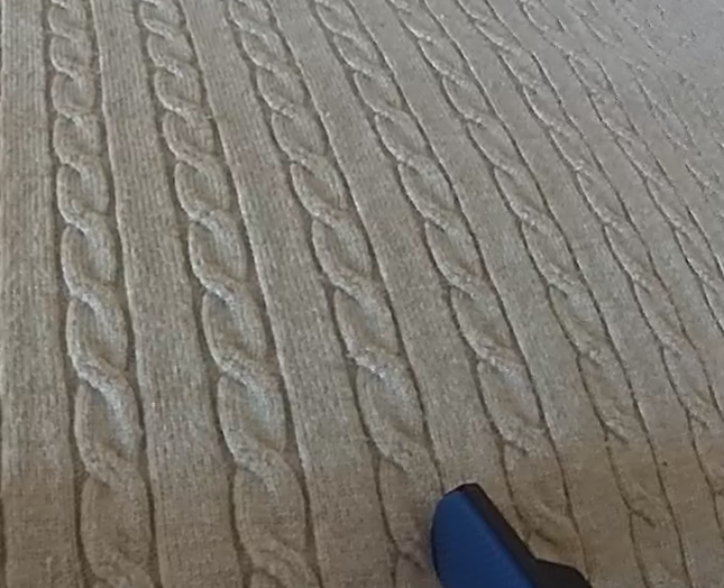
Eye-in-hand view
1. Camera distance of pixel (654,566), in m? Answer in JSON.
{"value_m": 0.125}
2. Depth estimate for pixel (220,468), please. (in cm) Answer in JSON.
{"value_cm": 11.5}
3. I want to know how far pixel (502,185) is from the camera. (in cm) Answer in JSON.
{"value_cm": 17.6}
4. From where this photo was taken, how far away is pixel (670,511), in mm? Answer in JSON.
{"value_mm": 133}
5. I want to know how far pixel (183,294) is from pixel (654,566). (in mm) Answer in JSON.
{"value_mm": 112}
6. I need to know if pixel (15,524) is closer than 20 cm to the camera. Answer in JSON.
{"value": true}
